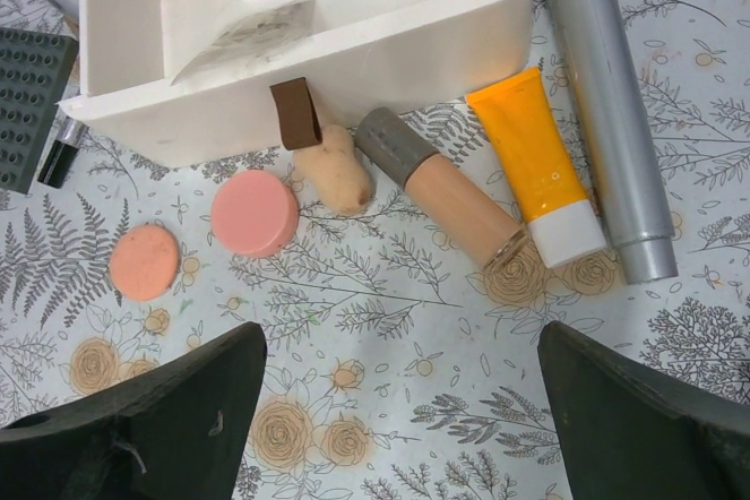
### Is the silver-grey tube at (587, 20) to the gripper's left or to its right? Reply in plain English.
For alignment with the silver-grey tube, the direction of travel is right.

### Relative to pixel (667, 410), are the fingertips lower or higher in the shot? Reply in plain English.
The fingertips are higher in the shot.

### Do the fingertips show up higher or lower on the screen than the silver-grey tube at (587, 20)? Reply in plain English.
The fingertips are lower in the shot.

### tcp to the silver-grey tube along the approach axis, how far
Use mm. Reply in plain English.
In the pointing direction, the distance still to close between the jaws and the silver-grey tube is 190 mm.

